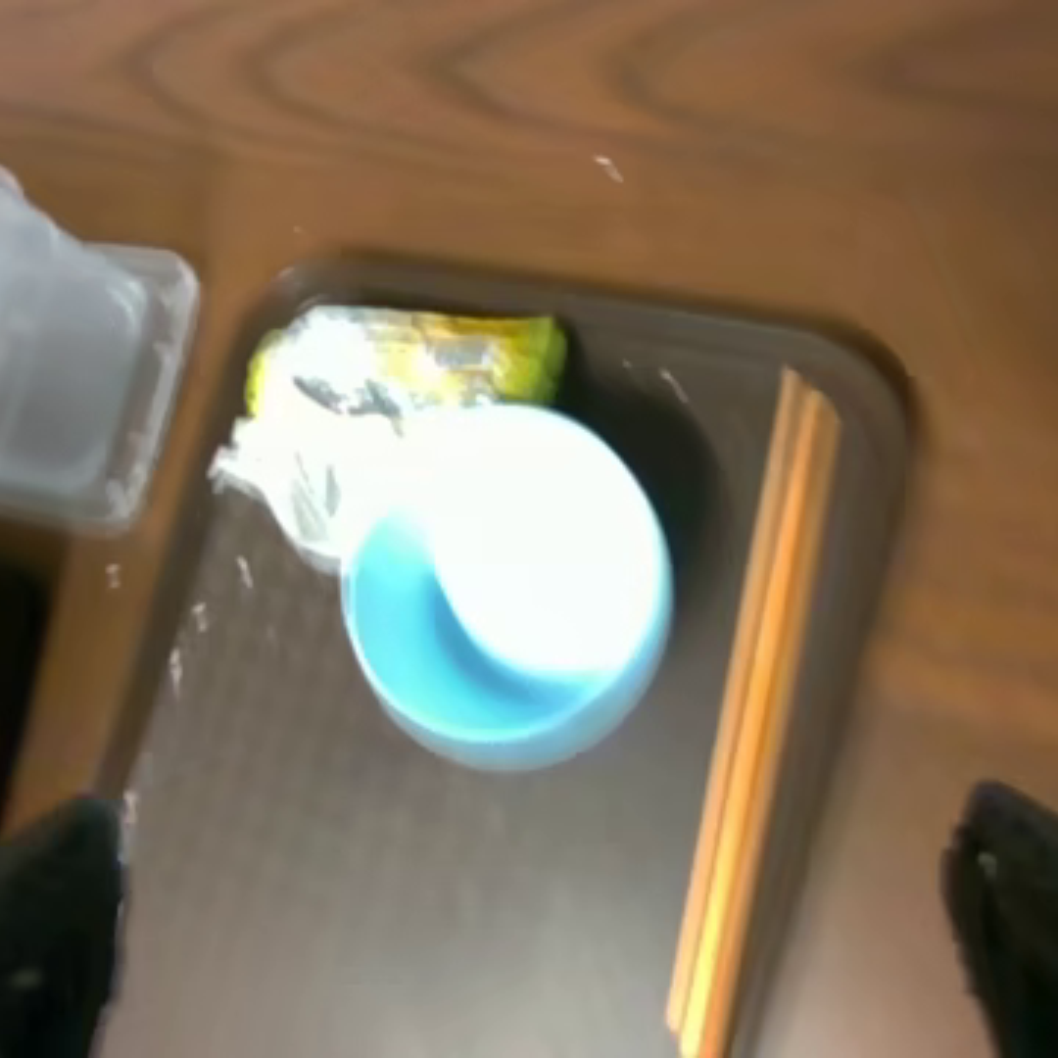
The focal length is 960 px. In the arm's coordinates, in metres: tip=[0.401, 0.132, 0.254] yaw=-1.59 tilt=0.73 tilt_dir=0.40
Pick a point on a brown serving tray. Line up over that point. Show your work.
Brown serving tray: at (401, 906)
Where the gripper would land: (783, 785)
Error right in the picture ≈ -0.149 m
Error up in the picture ≈ -0.049 m
Picture right, in the arm's axes = (cos(yaw), sin(yaw)) = (cos(-1.59), sin(-1.59)) = (-0.019, -1.000)
Picture up, in the arm's axes = (-sin(yaw), cos(yaw)) = (1.000, -0.019)
Move = error right * picture right + error up * picture up = -0.149 * (-0.019, -1.000) + (-0.049) * (1.000, -0.019) = (-0.046, 0.150) m
Goal = tip + move = (0.401, 0.132) + (-0.046, 0.150) = (0.355, 0.282) m
Distance to move = sqrt((-0.046)^2 + 0.150^2) = 0.157 m
Already lined up (within 0.02 m)? 0.157 >= 0.02, so no
